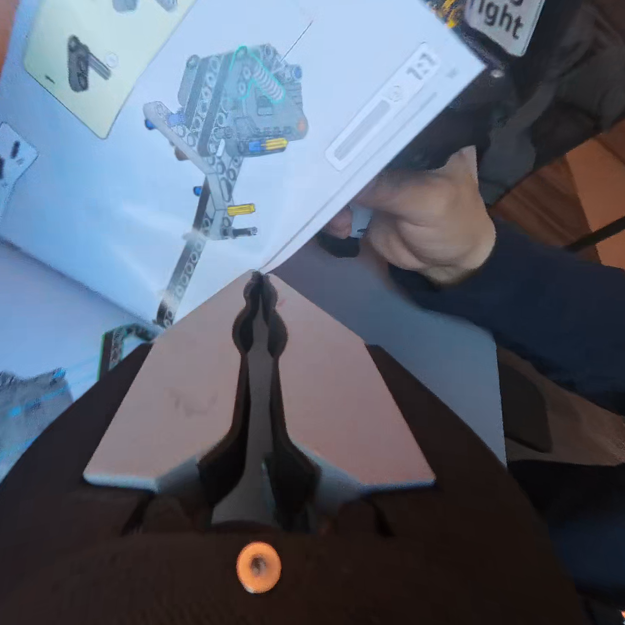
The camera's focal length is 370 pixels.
camera-to-pixel <101, 116> distance - 12.1 centimetres
camera-to-pixel <495, 365> distance - 36.0 centimetres
camera-to-pixel <191, 160> distance - 12.7 centimetres
camera-to-pixel <617, 132> distance - 453.6 centimetres
camera-to-pixel <575, 63> distance - 92.6 centimetres
